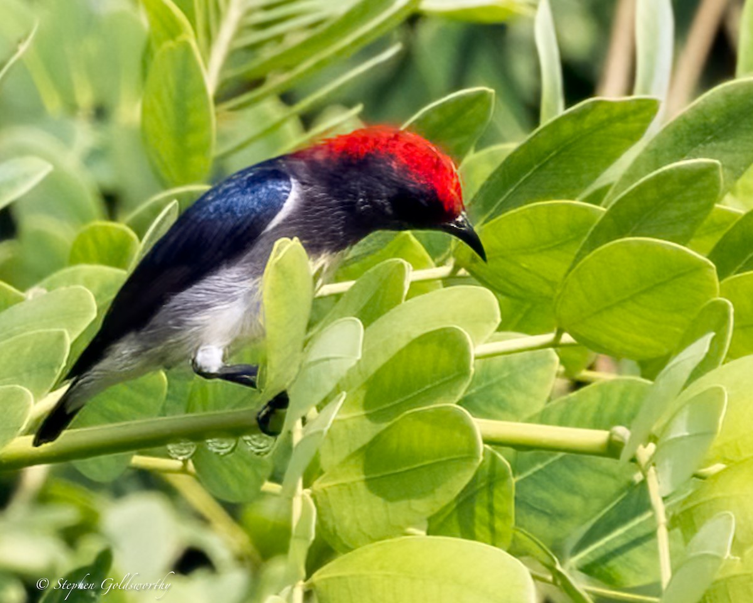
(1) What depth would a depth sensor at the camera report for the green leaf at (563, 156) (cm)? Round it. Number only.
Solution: 27
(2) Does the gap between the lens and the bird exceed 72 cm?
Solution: No.
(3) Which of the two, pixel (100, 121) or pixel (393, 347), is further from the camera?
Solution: pixel (100, 121)
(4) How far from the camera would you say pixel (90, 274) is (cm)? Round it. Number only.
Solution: 29
